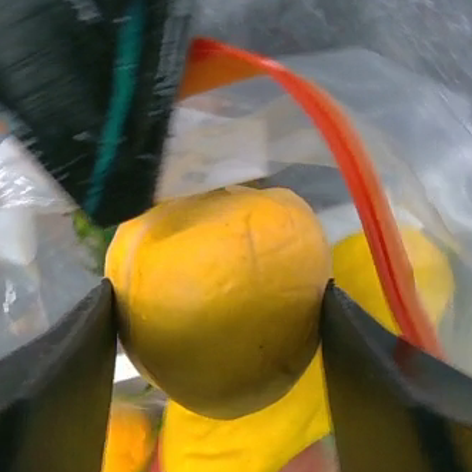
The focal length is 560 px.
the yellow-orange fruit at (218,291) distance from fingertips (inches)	1
